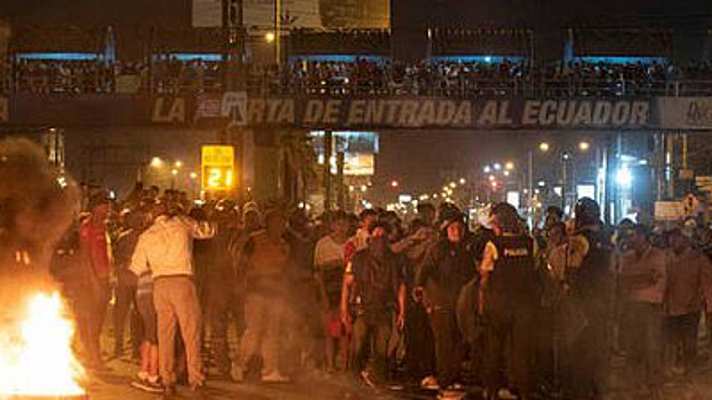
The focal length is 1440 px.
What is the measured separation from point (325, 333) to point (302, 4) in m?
48.7

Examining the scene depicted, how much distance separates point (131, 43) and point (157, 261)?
56.3 m

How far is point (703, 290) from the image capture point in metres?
16.6

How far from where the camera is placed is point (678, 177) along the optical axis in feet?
218

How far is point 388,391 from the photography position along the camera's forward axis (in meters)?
15.2

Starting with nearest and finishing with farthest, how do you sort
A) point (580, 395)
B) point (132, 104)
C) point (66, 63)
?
1. point (580, 395)
2. point (132, 104)
3. point (66, 63)

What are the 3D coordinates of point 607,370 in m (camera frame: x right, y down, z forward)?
(2.84, 1.93, 16.61)

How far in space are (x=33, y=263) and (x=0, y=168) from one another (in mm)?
1578

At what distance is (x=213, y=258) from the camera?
1623 cm

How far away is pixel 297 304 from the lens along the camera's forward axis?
16.2 metres

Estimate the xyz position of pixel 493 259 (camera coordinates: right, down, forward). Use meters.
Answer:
(1.32, 0.58, 14.02)

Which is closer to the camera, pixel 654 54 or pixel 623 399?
pixel 623 399

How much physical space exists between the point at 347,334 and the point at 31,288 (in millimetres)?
3792

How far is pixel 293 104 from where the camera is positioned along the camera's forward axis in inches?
1311

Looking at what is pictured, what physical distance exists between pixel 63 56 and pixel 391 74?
17.1m

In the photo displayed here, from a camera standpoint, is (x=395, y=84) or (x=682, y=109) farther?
(x=395, y=84)

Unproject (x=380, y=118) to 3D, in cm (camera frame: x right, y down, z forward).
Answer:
(56, -185, 3310)

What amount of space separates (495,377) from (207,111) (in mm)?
16384

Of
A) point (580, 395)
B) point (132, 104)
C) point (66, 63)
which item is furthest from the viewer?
point (66, 63)

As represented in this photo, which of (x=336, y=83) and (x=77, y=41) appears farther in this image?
(x=77, y=41)

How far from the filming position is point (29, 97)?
102 ft

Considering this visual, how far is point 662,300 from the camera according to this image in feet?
53.6

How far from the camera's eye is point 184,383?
1524cm
